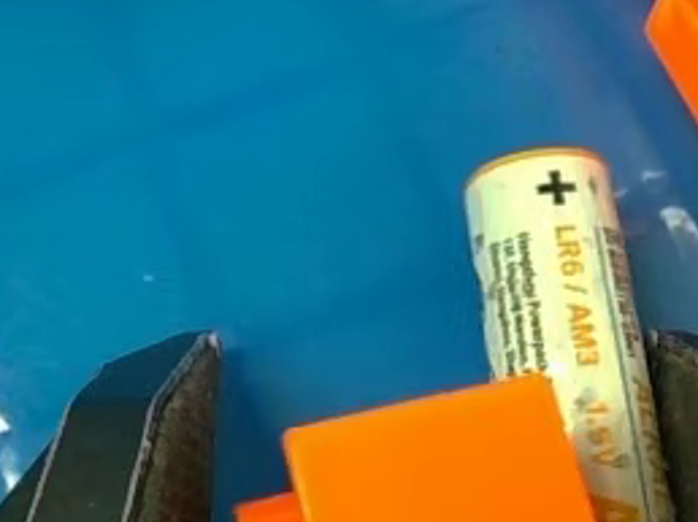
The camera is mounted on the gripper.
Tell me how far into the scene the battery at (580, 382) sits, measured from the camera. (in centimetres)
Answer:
9.8 centimetres
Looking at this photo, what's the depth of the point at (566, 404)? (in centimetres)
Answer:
9.7 centimetres
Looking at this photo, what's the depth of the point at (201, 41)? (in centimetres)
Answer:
12.5 centimetres
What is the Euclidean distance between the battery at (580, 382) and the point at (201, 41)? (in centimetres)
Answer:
6.0 centimetres
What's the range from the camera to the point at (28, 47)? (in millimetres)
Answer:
125 millimetres
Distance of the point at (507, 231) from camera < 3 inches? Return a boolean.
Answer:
false
